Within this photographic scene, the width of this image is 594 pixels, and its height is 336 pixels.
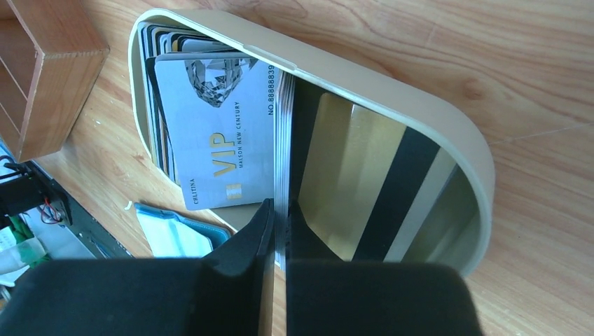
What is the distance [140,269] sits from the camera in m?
0.03

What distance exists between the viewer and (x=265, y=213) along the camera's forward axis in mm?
121

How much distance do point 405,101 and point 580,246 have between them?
9.1 centimetres

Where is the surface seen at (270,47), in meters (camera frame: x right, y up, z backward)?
(-0.009, 0.047, -0.119)

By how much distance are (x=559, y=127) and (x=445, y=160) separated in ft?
0.14

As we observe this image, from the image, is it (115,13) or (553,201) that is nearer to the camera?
(553,201)

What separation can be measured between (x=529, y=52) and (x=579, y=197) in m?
0.06

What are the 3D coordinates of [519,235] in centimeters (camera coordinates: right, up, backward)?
(9.5, -2.9, -12.6)

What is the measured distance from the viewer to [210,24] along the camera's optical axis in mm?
130

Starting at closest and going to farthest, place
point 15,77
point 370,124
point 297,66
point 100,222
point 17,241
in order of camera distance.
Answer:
point 297,66, point 370,124, point 15,77, point 100,222, point 17,241

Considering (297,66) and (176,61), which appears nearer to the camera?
(297,66)

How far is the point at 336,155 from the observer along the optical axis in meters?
0.14

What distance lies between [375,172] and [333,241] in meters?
0.05

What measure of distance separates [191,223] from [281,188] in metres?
0.17

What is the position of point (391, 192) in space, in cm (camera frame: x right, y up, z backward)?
(4.0, -1.1, -12.4)

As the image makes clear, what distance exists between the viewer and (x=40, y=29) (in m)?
0.22

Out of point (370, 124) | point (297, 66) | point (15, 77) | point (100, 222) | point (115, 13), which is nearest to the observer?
point (297, 66)

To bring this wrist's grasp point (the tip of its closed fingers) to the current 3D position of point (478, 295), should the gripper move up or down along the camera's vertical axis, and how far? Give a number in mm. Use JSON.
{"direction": "down", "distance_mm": 45}

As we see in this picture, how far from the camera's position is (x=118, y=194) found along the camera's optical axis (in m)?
0.38

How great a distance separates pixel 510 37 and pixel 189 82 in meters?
0.13

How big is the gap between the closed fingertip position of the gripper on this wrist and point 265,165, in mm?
25

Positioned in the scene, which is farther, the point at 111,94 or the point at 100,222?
the point at 100,222

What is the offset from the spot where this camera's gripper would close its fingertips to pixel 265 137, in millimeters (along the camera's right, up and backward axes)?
(-9, 34, -5)

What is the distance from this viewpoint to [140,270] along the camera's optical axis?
3.3 centimetres

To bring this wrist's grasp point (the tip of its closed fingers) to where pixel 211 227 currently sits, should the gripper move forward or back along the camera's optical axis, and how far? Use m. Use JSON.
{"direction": "forward", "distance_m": 0.109}

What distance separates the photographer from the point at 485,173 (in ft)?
0.31

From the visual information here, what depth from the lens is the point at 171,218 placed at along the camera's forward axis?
11.48 inches
